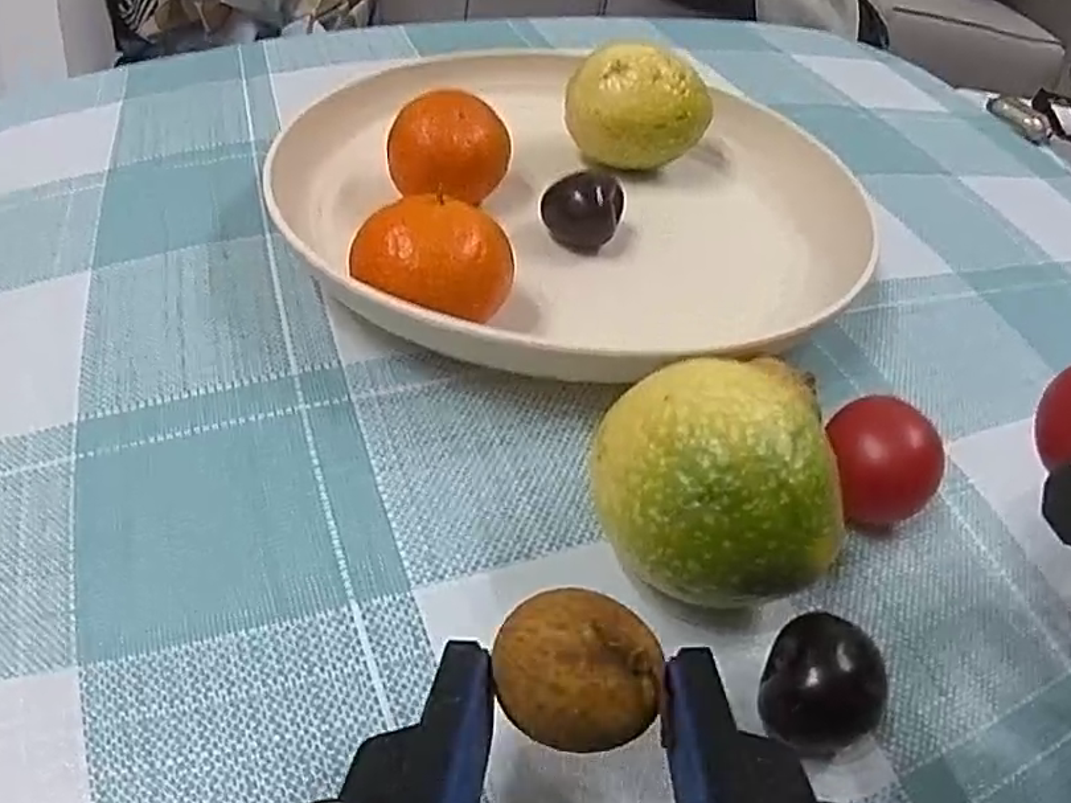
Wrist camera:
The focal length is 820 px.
(1) If a slot were cut just big enough for the dark plum to pass through lying flat, could the yellow-green fruit seen at (x=640, y=107) also pass through it?
Solution: No
(2) Would the big green-yellow fruit seen at (x=713, y=484) need a longer hook than the yellow-green fruit seen at (x=640, y=107) to pull it in to the camera?
Solution: No
(3) With a close-up lens at one fixed working distance, which of the yellow-green fruit seen at (x=640, y=107) or the dark plum would take less scanning to image completely?
Solution: The dark plum
(4) In a y-up frame laid over the photo, is the y component of the offset vector from the big green-yellow fruit seen at (x=713, y=484) toward the dark plum negative or positive?
Solution: Positive
